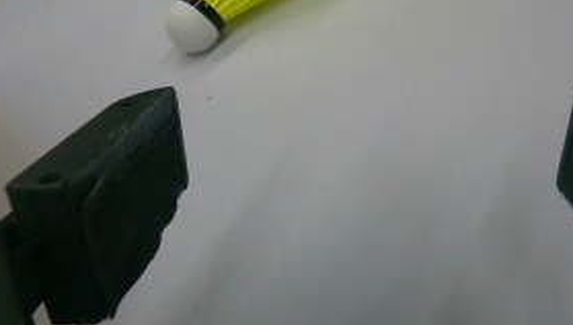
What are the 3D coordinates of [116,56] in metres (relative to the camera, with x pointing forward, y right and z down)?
(0.262, -0.095, -0.060)

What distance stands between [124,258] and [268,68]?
0.14 m

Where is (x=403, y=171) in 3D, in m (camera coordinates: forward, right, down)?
(0.153, 0.041, 0.003)

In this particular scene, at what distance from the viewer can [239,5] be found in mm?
226

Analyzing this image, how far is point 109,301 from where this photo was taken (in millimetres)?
79

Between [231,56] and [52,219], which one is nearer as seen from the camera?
[52,219]

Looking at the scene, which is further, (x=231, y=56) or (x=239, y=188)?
(x=231, y=56)

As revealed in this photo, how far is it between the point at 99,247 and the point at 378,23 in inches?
6.81

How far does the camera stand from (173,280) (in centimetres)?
15.6

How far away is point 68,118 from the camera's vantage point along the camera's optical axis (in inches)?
9.23

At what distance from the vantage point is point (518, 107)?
0.15 meters

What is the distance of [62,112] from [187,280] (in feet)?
0.44

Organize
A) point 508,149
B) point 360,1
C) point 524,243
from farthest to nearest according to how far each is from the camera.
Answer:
point 360,1 > point 508,149 > point 524,243

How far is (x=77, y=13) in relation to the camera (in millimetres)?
315

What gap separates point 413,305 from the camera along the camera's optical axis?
124mm

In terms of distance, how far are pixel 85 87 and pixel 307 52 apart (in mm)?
123

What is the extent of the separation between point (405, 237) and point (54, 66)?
0.762ft

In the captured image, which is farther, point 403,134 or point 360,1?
point 360,1

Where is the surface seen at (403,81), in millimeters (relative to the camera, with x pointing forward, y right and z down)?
(181, 49, -34)

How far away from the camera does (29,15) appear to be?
0.33 m

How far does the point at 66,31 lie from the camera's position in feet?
0.98

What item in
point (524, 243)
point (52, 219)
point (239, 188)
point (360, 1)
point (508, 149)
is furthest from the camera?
point (360, 1)

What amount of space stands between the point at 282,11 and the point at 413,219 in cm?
14.9
